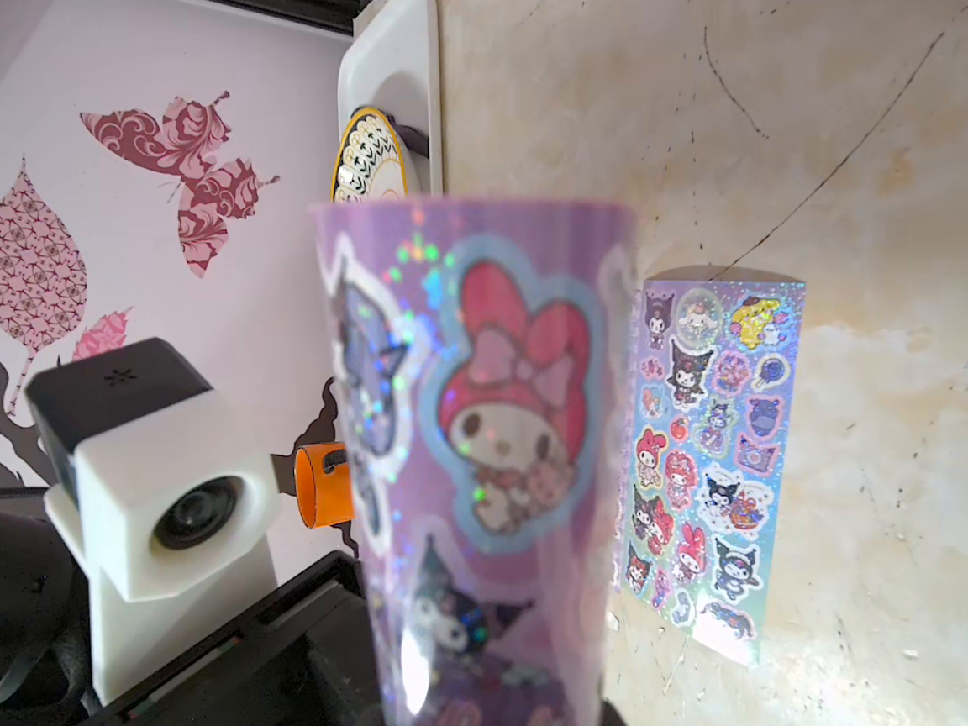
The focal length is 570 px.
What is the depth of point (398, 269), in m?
0.05
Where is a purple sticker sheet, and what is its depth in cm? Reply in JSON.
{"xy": [715, 332], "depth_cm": 26.9}
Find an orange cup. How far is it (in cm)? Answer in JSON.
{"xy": [323, 461], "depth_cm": 60.2}
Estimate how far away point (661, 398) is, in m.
0.30
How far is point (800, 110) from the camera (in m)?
0.23
